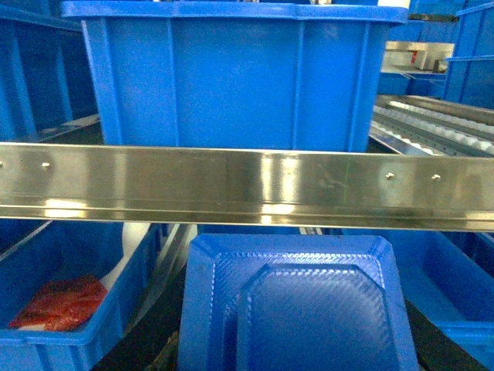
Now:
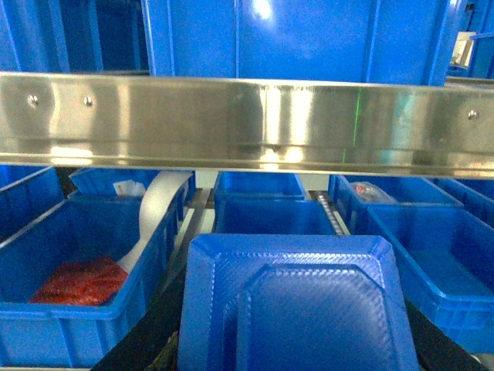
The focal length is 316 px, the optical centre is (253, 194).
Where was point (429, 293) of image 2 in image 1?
hidden
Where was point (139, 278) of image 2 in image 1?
[115, 300]
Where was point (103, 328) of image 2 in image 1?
[77, 353]
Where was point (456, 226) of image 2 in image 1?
[430, 243]
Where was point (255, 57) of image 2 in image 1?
[193, 121]
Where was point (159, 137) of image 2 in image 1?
[109, 191]
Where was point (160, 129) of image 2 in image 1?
[109, 185]
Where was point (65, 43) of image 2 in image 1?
[29, 101]
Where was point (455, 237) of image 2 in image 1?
[429, 253]
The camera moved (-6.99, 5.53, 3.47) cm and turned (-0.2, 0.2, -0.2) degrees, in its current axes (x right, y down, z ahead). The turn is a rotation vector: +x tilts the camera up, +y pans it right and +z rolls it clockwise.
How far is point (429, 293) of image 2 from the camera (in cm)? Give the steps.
Match in image 1: hidden, so can't triangulate
Depth ≈ 66.0 cm
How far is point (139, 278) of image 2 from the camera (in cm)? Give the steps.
Match in image 1: (115, 300)
Lens distortion: small
With the camera's turn undone = (115, 300) rotated by (0.2, -0.2, 0.2) degrees = (113, 298)
Parallax in x = 113 - 139 = -26 px
Pixels from centre = 113 - 253 = -140 px
Depth = (focal length * move right - pixels from centre * move ahead) / parallax = (316 * (-6.99) - (-140) * 3.47) / (-26) = (-2208.84 - (-485.8)) / (-26) = -1723.04 / (-26) = 66.3 cm
